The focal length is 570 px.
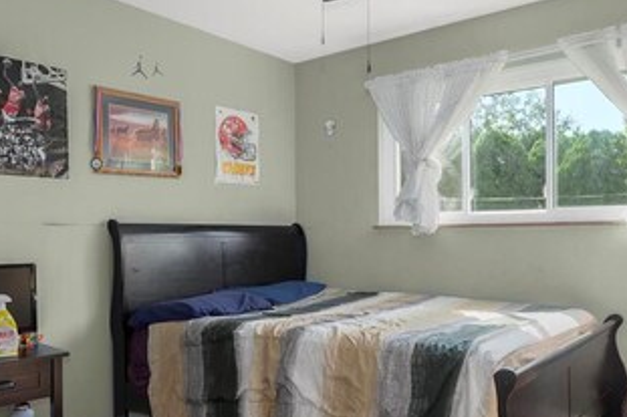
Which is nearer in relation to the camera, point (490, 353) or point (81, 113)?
point (490, 353)

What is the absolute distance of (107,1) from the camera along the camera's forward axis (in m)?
3.43

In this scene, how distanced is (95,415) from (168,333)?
750 mm

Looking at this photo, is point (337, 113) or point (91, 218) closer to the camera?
point (91, 218)

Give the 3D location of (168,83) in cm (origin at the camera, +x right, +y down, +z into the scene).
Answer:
(-94, -80, 374)

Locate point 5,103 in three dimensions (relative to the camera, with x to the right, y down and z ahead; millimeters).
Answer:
(-1562, -523, 2922)

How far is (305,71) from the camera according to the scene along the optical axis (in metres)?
4.66

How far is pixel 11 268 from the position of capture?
271 cm

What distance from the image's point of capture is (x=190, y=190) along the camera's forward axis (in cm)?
383

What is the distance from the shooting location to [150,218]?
358 centimetres

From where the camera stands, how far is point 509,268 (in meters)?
3.54

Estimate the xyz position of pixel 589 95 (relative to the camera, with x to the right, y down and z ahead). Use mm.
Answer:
(1628, -658, 3420)

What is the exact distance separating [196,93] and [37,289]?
1654mm

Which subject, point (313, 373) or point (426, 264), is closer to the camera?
point (313, 373)

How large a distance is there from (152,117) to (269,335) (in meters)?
1.70

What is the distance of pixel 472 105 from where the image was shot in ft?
12.1

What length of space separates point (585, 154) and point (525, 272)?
2.57ft

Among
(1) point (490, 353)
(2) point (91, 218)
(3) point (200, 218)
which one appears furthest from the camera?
(3) point (200, 218)

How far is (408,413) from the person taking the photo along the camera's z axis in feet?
7.03

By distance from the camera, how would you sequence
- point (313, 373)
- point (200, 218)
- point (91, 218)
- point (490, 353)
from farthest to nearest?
point (200, 218) → point (91, 218) → point (313, 373) → point (490, 353)

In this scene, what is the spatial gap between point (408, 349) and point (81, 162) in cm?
213

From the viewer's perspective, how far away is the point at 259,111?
14.4ft

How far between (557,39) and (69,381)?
11.2ft
